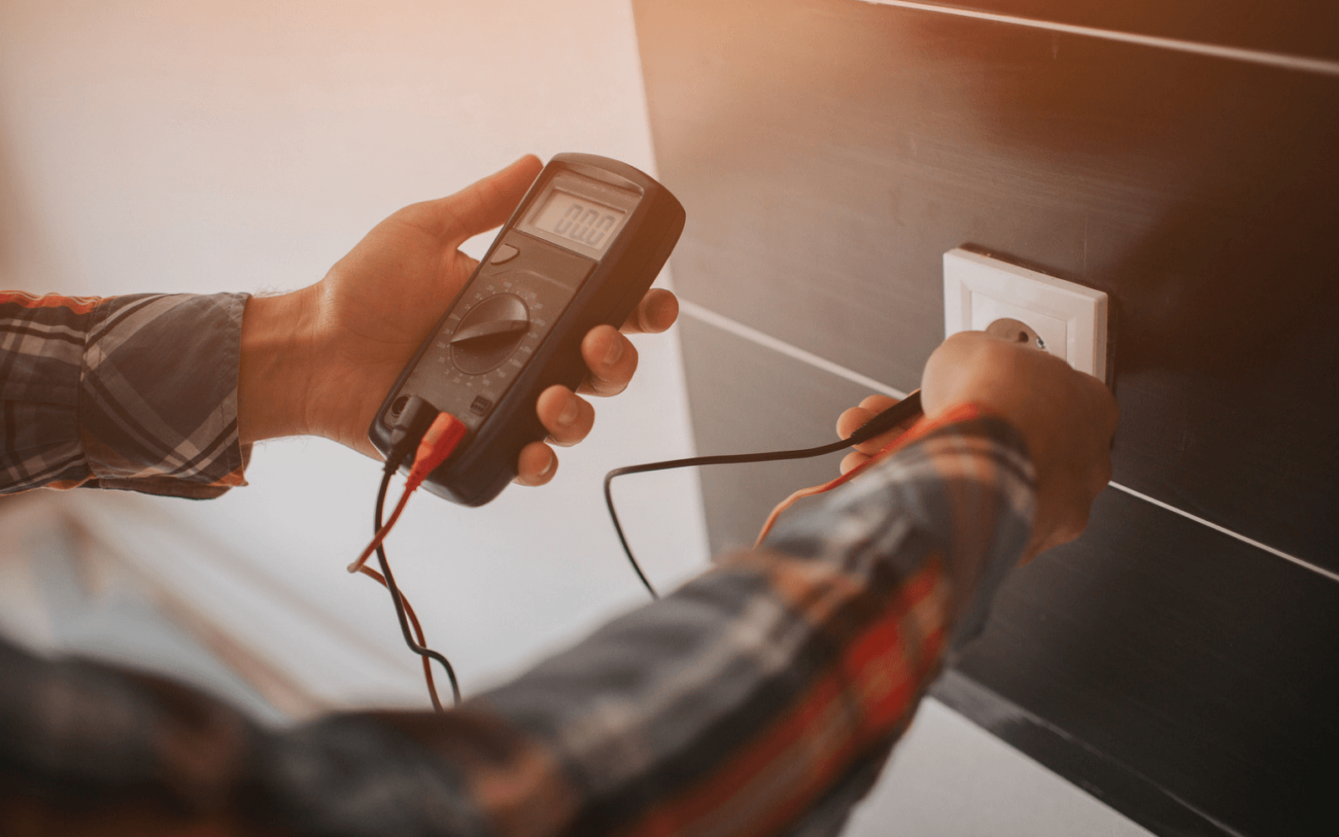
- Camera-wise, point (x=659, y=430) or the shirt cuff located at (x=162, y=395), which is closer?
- The shirt cuff located at (x=162, y=395).
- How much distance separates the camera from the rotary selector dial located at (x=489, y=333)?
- About 485 mm.
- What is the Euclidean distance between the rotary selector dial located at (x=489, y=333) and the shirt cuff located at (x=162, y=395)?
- About 160 mm.
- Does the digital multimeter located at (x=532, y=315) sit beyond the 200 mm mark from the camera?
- Yes.
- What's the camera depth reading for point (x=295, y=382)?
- About 546 mm.
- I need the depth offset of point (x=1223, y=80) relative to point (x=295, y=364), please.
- About -190 mm.
